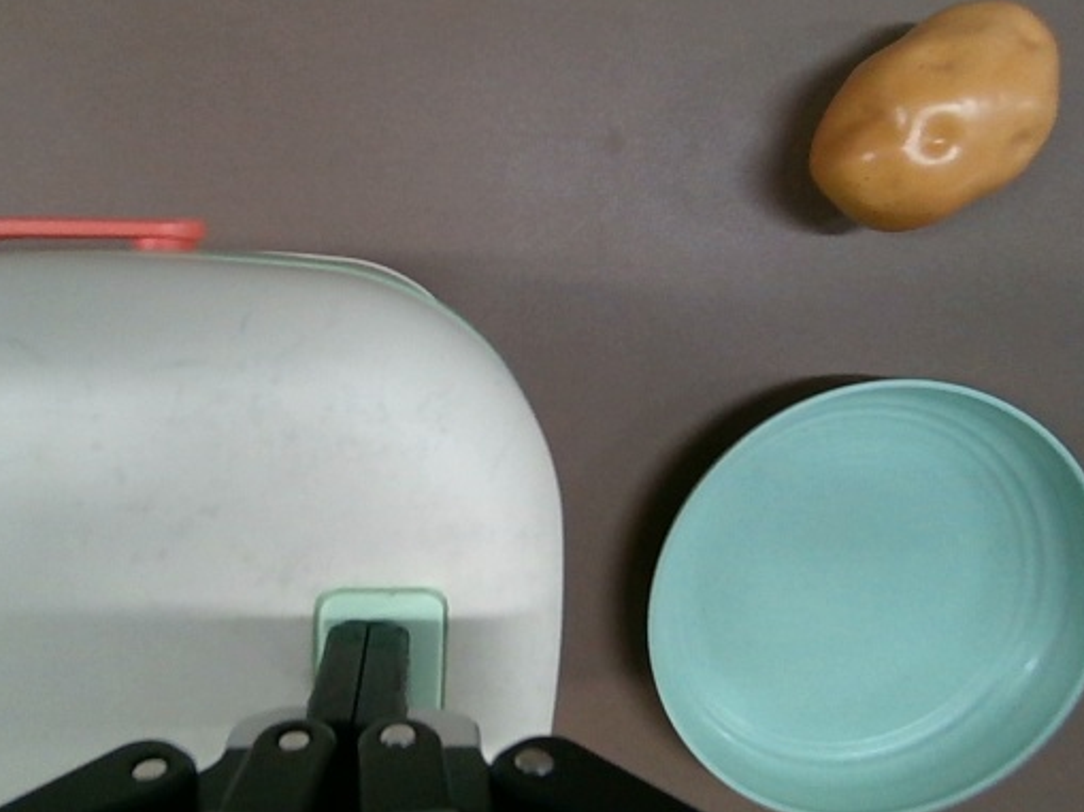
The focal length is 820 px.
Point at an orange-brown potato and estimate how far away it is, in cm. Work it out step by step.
Position in the image: (935, 114)
Edges: (890, 44), (989, 193)
Apparent size = sqrt((989 - 890)^2 + (193 - 44)^2) = 179 px
Real size ≈ 6.4 cm
Depth = focal length * real size / apparent size = 820 * 6.4 / 179 = 29.3 cm
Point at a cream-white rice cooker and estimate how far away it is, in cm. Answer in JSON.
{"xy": [118, 499], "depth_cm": 15.4}
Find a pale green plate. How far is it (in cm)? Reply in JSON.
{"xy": [876, 593], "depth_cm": 35.7}
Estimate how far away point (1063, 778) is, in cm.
38.4
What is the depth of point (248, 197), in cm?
32.8
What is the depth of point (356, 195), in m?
0.329
